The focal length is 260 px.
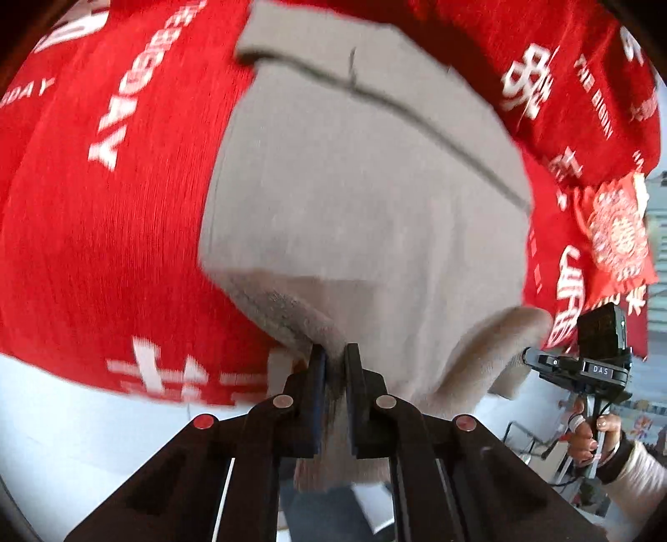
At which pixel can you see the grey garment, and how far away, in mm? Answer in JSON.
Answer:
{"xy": [363, 200], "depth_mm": 210}

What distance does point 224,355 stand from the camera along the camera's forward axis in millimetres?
168

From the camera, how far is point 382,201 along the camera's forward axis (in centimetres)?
21.8

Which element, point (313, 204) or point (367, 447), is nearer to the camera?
point (367, 447)

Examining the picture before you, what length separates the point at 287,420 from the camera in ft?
0.25

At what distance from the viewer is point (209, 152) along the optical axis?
0.487 feet

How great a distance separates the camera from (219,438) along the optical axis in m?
0.07

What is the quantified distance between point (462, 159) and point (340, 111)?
6.88 inches

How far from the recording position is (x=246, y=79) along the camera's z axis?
0.15m

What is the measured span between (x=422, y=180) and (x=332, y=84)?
0.14 metres

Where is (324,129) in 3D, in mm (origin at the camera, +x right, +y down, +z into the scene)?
(-10, -130, 196)

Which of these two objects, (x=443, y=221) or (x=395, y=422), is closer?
(x=395, y=422)

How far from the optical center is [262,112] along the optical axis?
17.2 cm

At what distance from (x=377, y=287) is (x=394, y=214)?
0.07m

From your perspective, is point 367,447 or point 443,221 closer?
point 367,447

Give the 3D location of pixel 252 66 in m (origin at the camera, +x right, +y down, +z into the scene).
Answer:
(-0.072, -0.184, 0.155)

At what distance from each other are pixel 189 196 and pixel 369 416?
16.3 centimetres

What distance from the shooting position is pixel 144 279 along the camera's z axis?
0.14 meters
